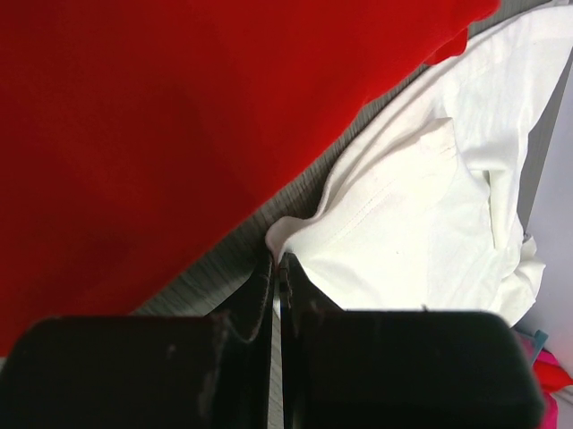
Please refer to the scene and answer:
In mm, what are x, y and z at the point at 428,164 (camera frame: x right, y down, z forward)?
(84, -31, 210)

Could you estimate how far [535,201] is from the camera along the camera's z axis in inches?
20.39

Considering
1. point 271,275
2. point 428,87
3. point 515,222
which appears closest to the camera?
point 271,275

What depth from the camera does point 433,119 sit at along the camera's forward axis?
8.22 inches

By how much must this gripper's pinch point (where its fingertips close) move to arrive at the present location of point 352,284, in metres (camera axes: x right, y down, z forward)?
(0.041, 0.021, 0.053)

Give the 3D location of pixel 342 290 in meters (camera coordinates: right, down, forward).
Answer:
(0.031, 0.041, 0.198)

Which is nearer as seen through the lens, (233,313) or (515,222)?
(233,313)

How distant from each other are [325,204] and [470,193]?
190mm

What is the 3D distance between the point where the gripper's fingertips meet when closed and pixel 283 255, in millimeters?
9

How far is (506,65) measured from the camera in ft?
0.83

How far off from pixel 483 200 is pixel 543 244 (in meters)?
0.34

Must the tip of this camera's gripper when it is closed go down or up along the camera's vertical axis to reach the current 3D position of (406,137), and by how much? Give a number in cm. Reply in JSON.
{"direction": "up", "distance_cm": 6.2}

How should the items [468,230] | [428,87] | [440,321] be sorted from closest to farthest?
1. [440,321]
2. [428,87]
3. [468,230]

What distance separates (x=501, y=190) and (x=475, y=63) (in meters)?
0.16

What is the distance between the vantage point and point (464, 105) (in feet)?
0.76

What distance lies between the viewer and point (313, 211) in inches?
6.58

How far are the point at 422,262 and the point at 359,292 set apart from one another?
0.09 m

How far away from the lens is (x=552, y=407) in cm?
68.2

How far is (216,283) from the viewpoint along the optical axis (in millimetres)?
140

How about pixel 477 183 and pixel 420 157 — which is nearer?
pixel 420 157

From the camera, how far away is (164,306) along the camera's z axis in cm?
12.6

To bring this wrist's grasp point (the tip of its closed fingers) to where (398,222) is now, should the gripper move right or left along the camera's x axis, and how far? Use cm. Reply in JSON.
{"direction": "right", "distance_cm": 7.3}

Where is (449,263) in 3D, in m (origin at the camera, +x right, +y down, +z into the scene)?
(0.156, 0.045, 0.335)

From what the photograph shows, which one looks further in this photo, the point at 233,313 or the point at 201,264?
the point at 201,264

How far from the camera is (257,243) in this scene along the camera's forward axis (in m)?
0.15

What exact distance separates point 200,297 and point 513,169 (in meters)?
0.32

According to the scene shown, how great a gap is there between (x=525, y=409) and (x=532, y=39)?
0.32 meters
